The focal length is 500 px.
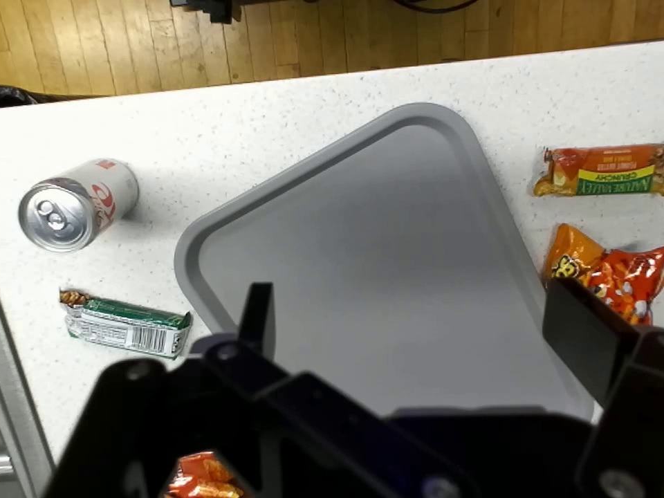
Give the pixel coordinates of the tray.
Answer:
(380, 242)

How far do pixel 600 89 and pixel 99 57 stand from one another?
1194 millimetres

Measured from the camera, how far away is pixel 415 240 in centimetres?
48.9

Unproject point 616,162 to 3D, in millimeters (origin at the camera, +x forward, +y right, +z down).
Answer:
(448, 248, -75)

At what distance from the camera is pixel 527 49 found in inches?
49.96

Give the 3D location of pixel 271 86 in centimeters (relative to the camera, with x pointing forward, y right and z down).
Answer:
(43.9, -5.3, -14.2)

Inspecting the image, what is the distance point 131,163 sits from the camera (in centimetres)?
45.8

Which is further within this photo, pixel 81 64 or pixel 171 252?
pixel 81 64

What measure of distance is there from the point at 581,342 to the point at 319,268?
36.2 centimetres

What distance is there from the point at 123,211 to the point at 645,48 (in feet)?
1.543

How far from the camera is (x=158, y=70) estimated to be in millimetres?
1266

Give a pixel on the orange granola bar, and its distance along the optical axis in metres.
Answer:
[611, 169], 0.449 metres

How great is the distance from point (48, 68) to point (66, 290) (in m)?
1.013

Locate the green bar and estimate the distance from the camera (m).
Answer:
[128,327], 0.488 m

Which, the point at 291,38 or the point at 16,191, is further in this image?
the point at 291,38

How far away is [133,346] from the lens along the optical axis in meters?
0.495

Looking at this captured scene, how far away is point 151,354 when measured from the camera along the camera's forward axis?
1.641 ft

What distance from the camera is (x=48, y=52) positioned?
4.061 ft

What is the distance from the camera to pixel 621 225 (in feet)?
1.624

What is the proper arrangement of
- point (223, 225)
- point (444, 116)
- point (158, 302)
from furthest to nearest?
point (158, 302) → point (223, 225) → point (444, 116)
